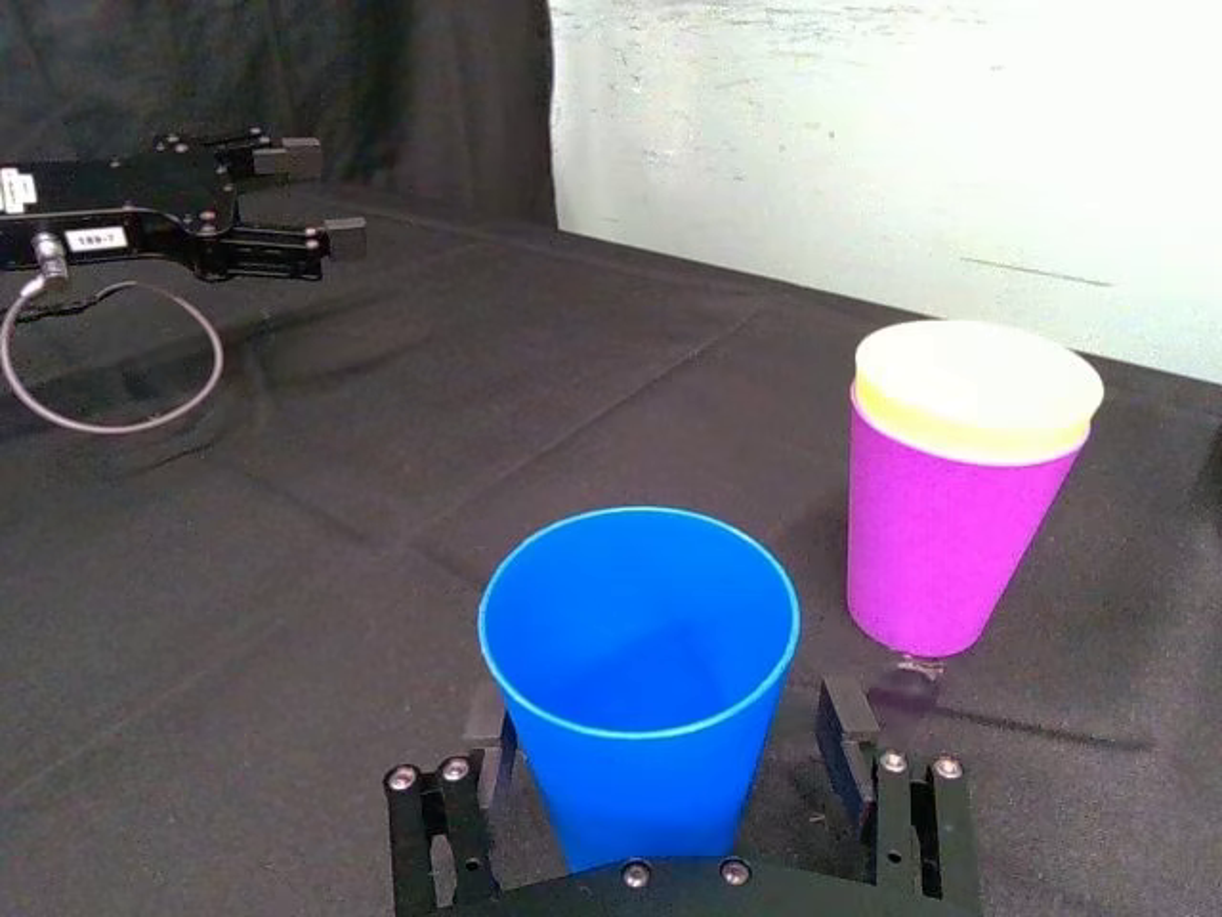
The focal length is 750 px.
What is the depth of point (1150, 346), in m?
0.614
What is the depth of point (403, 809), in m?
0.145
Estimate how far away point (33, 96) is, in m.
0.621
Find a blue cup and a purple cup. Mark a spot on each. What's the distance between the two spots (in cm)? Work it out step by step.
Blue cup: at (638, 625), depth ≈ 19.2 cm
Purple cup: at (940, 526), depth ≈ 20.5 cm
Difference in the image plane ≈ 8.6 cm
Depth difference = 20.5 − 19.2 = 1.3 cm
Straight-line distance = √(difference in the image plane² + depth difference²) = √(8.6² + 1.3²) = 8.7 cm
